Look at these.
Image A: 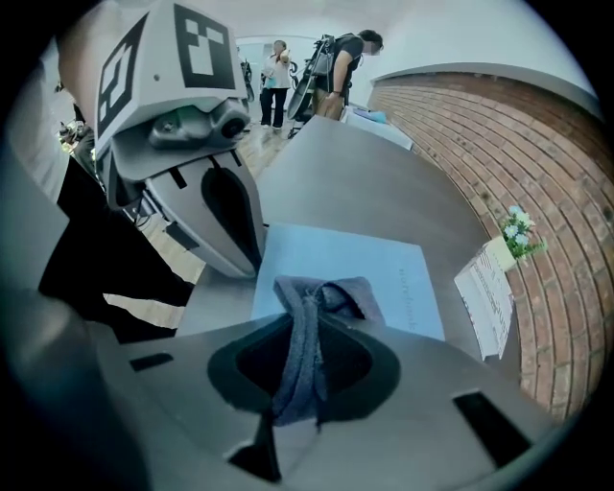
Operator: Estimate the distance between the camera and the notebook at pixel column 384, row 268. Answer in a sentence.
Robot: Measured from the camera, the notebook at pixel column 384, row 268 is 157 millimetres away.
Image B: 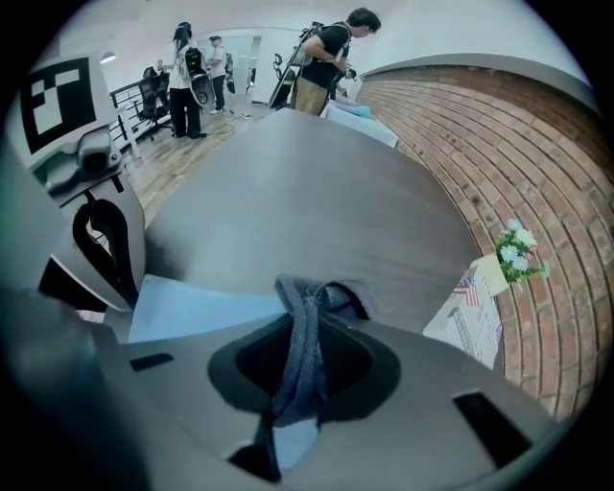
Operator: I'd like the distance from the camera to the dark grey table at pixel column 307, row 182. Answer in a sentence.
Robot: The distance from the camera to the dark grey table at pixel column 307, row 182 is 222 millimetres.
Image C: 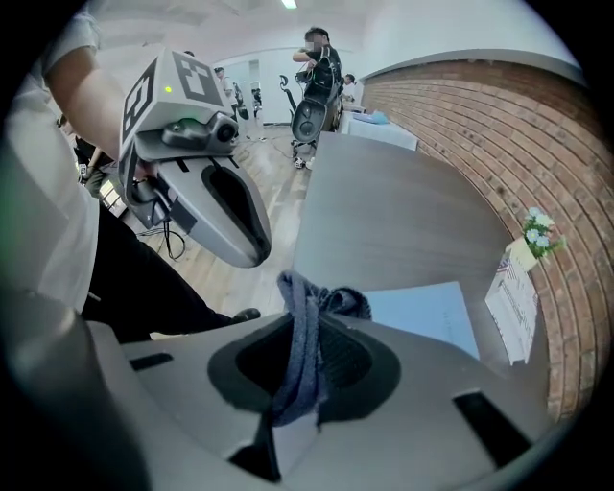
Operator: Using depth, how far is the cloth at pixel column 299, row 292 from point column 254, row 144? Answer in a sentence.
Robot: From the cloth at pixel column 299, row 292 to point column 254, row 144 it is 3283 millimetres.
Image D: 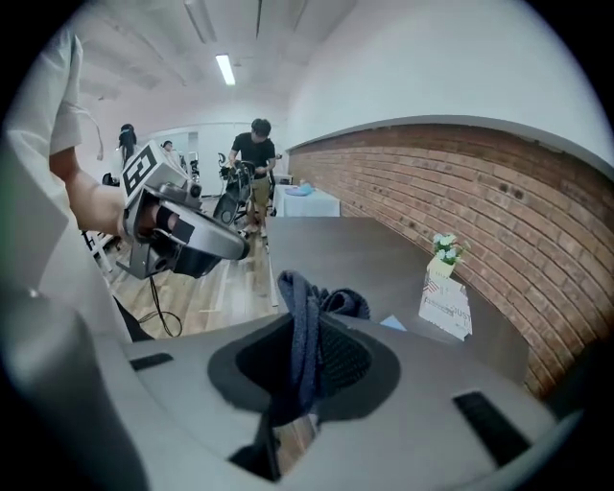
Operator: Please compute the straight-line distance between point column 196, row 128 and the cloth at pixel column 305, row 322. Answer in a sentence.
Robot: From point column 196, row 128 to the cloth at pixel column 305, row 322 it is 4956 millimetres.
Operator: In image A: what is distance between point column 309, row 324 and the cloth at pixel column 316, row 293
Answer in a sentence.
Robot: Measured point to point, point column 309, row 324 and the cloth at pixel column 316, row 293 are 26 millimetres apart.
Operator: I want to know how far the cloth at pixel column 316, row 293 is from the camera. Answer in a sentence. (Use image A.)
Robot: The distance from the camera to the cloth at pixel column 316, row 293 is 112 millimetres.
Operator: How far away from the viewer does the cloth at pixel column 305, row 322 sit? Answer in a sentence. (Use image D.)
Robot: In camera coordinates, the cloth at pixel column 305, row 322 has a depth of 92 millimetres.
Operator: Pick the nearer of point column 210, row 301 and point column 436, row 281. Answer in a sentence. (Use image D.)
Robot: Of point column 436, row 281 and point column 210, row 301, the one nearer the lens is point column 436, row 281.
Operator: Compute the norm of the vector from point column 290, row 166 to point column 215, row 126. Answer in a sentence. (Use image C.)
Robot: Between point column 290, row 166 and point column 215, row 126, the distance is 2066 millimetres.
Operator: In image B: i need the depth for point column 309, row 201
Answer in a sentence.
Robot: Looking through the camera, point column 309, row 201 is about 199 millimetres away.
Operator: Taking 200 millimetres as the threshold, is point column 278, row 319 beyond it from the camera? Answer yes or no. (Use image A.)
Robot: No.
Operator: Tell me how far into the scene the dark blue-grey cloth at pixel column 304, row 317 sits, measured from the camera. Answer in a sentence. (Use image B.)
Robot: The z-distance from the camera to the dark blue-grey cloth at pixel column 304, row 317 is 93 millimetres.
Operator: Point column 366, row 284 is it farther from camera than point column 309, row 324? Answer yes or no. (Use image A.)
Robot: Yes.
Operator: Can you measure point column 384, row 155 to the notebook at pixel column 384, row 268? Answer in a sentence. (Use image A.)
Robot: The actual distance between point column 384, row 155 and the notebook at pixel column 384, row 268 is close to 438 millimetres.
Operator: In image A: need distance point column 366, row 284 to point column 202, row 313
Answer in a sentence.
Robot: Point column 366, row 284 and point column 202, row 313 are 150 millimetres apart.
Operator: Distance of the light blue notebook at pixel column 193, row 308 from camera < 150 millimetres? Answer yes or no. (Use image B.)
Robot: Yes.
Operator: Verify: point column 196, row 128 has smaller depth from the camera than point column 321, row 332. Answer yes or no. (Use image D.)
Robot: No.
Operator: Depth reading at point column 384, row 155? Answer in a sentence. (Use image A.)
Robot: From the lens, point column 384, row 155 is about 404 millimetres away.
